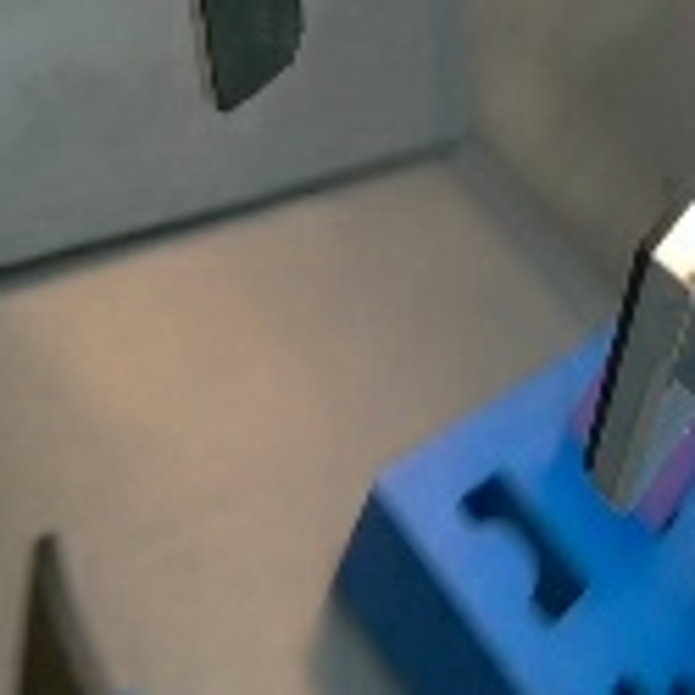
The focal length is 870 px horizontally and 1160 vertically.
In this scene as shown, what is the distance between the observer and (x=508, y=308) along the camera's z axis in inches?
20.50

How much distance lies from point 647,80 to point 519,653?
0.35 m

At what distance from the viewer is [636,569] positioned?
0.35 meters

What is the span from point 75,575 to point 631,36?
41.9 centimetres

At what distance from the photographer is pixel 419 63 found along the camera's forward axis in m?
0.58

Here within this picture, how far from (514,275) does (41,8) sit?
0.29m

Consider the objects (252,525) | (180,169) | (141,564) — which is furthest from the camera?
(180,169)

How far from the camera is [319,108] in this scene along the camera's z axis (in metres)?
0.52

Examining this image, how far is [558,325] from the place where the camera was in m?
0.53

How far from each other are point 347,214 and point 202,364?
148 millimetres

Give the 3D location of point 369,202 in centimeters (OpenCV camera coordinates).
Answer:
(1.4, -6.6, 53.3)

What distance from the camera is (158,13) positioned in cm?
44.7

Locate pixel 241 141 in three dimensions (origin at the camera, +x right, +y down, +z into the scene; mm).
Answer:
(-57, -84, 480)

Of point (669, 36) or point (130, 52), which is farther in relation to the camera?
point (669, 36)

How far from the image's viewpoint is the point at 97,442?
0.36 m

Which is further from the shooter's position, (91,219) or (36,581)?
(91,219)

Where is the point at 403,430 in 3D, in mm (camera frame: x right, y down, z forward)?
(28, 31, 425)

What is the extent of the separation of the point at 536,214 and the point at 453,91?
87 millimetres

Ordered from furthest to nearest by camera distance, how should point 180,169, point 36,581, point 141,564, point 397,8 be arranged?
point 397,8
point 180,169
point 141,564
point 36,581

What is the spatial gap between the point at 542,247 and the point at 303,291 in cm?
19.3

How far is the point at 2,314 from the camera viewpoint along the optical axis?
37.7 centimetres

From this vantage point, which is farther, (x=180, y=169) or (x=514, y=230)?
(x=514, y=230)

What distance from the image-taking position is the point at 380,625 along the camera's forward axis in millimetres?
339
